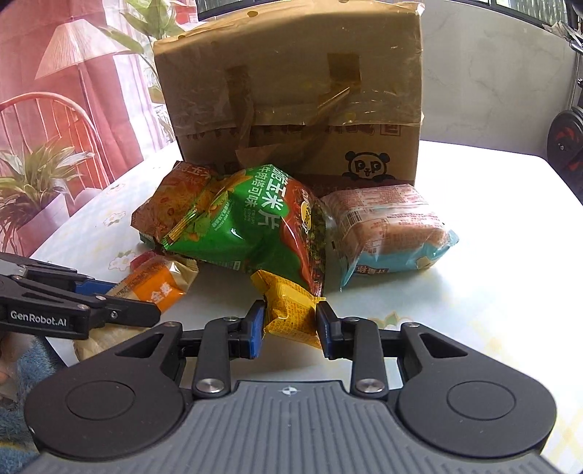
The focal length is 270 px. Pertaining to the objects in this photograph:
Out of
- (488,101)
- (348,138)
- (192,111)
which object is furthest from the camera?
(488,101)

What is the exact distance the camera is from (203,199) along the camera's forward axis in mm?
232

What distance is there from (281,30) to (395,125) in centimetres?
14.3

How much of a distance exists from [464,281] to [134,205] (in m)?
0.470

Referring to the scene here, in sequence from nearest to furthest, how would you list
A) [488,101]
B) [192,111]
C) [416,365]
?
1. [416,365]
2. [192,111]
3. [488,101]

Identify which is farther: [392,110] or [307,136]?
[307,136]

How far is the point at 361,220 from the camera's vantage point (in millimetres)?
213

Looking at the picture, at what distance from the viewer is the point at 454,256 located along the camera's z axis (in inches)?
8.83

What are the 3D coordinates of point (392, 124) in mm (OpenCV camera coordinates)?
(99, -112, 231)

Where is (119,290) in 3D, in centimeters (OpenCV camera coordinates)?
(-13.3, 3.9, 18.0)

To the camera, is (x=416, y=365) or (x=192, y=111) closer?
(x=416, y=365)

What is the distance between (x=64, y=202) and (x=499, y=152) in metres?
0.903

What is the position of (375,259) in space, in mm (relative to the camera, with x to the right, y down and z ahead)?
(68, 15, 209)

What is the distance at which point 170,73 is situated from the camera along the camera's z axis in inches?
10.06

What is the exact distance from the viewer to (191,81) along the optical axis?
257mm

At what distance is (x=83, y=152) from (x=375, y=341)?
670mm

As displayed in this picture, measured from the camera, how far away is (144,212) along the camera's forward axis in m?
0.271

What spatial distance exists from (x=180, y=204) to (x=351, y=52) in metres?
0.218

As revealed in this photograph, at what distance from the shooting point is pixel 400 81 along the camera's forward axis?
0.662 ft

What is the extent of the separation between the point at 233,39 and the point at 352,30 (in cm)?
11.5

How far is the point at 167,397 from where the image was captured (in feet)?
0.160

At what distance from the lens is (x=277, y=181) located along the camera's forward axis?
222 millimetres

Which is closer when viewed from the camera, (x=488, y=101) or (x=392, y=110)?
(x=392, y=110)
